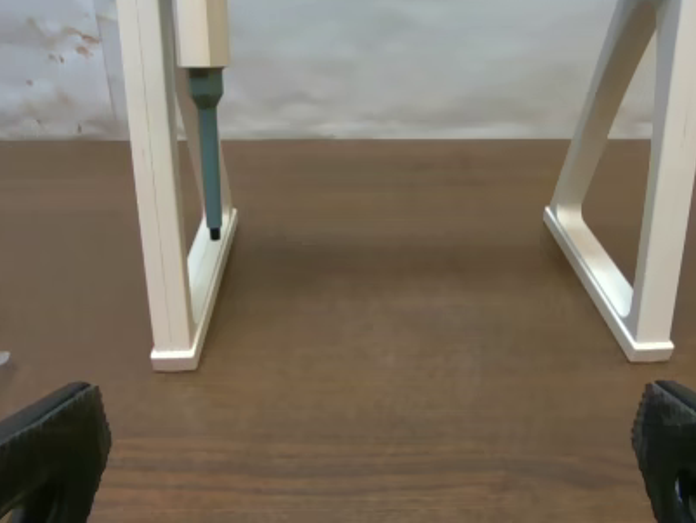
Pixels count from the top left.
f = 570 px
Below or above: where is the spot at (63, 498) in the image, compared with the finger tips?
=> below
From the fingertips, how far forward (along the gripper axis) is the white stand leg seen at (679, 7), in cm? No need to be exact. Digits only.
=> 23
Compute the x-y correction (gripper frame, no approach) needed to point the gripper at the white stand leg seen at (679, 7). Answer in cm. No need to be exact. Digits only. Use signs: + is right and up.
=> +15, +3
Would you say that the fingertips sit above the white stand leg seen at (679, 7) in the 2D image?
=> no
